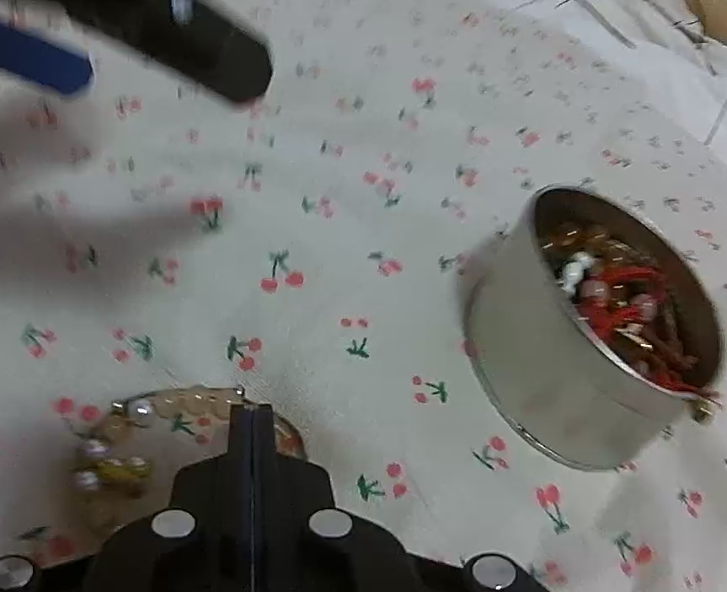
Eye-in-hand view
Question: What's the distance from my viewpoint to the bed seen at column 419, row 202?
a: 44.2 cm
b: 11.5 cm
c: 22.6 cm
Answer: c

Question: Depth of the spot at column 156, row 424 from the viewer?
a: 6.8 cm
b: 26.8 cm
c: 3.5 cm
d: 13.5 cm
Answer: d

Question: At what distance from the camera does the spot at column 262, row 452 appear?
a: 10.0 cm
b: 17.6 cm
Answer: a

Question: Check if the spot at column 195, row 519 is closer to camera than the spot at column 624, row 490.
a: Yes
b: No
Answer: a

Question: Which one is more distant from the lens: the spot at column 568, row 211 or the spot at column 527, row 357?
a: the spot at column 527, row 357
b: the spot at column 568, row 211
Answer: b

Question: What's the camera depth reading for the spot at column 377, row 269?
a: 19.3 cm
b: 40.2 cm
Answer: a

